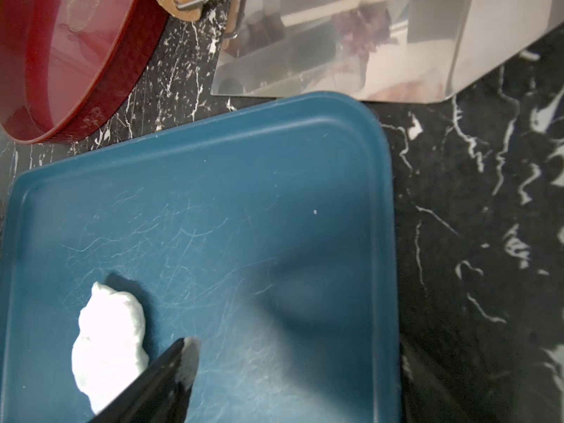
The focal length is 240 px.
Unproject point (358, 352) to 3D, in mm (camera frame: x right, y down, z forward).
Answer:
(34, 57, 101)

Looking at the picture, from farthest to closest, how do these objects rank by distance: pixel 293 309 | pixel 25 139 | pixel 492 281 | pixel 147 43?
pixel 25 139 → pixel 147 43 → pixel 293 309 → pixel 492 281

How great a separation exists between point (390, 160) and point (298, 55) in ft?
0.260

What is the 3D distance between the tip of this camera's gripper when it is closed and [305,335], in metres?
0.019

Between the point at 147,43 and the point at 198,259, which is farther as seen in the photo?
the point at 147,43

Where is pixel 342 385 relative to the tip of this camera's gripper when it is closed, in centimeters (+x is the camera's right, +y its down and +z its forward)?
(2.2, 2.0, 0.8)

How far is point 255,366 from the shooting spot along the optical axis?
0.122 m

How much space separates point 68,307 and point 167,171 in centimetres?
14.6

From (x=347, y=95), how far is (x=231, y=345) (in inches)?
5.25

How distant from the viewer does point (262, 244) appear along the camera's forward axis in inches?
5.03

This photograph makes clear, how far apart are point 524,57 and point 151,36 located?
23.1cm

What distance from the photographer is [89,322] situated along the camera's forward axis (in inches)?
6.77

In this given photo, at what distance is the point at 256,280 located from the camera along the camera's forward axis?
5.01 inches

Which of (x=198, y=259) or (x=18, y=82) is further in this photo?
(x=18, y=82)

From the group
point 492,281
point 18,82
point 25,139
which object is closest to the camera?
point 492,281

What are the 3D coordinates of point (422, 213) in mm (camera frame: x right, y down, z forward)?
(59, 1, 96)

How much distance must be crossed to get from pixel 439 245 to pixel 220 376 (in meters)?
0.126

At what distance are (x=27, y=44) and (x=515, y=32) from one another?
19.47 inches

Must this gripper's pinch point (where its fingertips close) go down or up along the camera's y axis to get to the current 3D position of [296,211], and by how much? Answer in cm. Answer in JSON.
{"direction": "up", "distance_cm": 5.1}

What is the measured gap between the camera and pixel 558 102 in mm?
80

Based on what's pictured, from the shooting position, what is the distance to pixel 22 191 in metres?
0.267

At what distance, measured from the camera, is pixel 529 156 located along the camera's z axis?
82mm

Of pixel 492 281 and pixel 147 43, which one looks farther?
pixel 147 43

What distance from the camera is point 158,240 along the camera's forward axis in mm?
165

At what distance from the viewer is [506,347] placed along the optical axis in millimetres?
79

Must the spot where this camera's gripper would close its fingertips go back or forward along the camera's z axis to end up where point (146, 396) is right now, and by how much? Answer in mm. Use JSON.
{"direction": "back", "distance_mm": 27}

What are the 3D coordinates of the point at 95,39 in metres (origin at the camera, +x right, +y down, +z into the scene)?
(-0.184, -0.159, 0.245)
